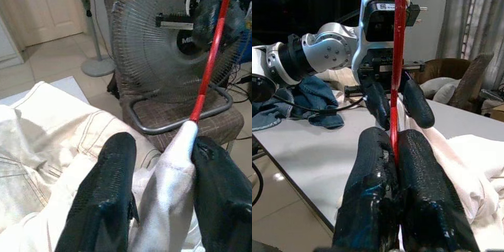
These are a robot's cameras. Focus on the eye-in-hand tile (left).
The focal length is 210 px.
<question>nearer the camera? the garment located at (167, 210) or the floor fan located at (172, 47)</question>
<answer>The garment is nearer.</answer>
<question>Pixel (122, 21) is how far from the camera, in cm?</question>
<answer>That's 60.8 cm.</answer>
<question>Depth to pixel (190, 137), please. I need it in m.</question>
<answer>0.085 m, roughly.</answer>
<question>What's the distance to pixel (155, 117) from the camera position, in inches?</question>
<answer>The camera is 34.2 in from pixel (155, 117).</answer>
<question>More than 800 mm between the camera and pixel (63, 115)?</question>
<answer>No.</answer>
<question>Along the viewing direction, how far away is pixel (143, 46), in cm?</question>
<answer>It's 64.4 cm away.</answer>
